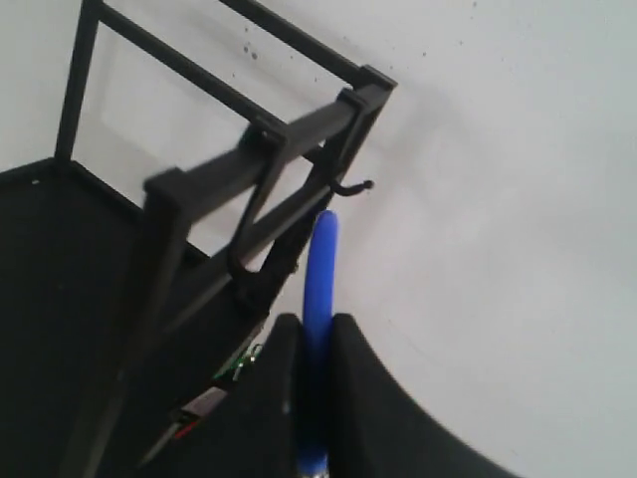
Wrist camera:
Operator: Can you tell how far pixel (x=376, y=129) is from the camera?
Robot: approximately 43.0 centimetres
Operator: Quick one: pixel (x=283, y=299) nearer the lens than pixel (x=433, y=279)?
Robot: no
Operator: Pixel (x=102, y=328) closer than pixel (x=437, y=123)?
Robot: yes
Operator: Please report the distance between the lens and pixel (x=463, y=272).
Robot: approximately 45.3 centimetres
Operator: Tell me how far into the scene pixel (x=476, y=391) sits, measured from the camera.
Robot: approximately 49.9 centimetres
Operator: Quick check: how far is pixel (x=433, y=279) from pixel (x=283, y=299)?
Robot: approximately 17.1 centimetres
